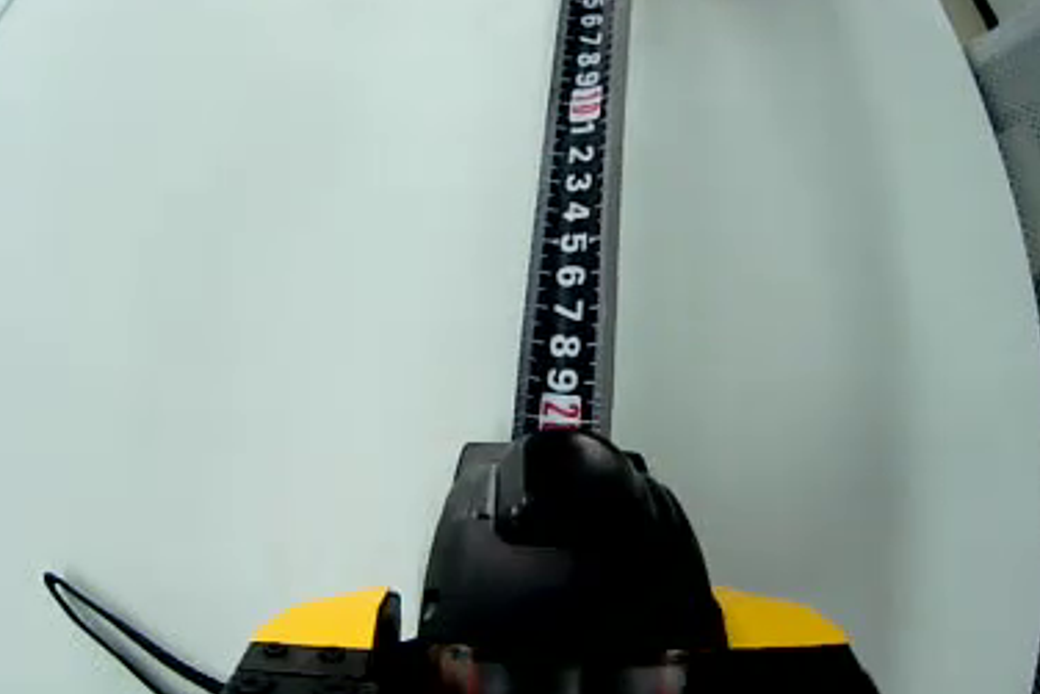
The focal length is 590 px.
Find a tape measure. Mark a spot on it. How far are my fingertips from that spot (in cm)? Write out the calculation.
Where the fingertips would meet: at (595, 606), depth ≈ 11.6 cm
Tape measure: at (573, 286), depth ≈ 15.8 cm
Forward = object depth − fingertip depth = 15.8 − 11.6 = 4.2 cm
Right of the fingertips ≈ -0.5 cm
Down from the fingertips ≈ -7.1 cm
Distance = √(forward² + right² + down²) = √(4.2² + (-0.5)² + (-7.1)²) = 8.3 cm
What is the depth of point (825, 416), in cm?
16.2
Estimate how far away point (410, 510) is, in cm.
14.3
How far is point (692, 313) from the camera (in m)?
0.167
